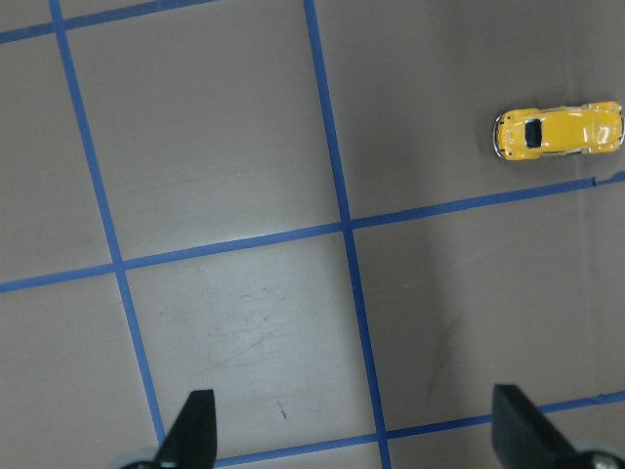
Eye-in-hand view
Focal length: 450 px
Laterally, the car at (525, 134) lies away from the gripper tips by 19 cm right.
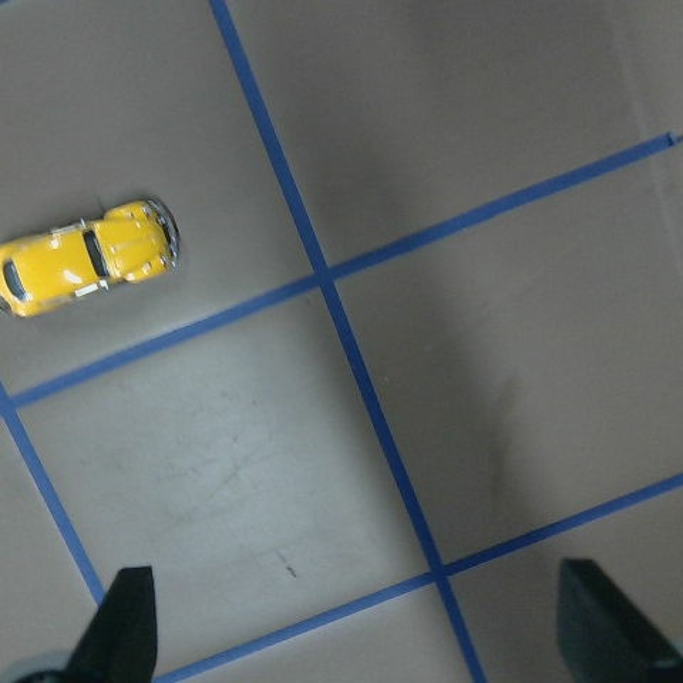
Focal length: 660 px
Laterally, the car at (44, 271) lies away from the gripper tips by 17 cm left.
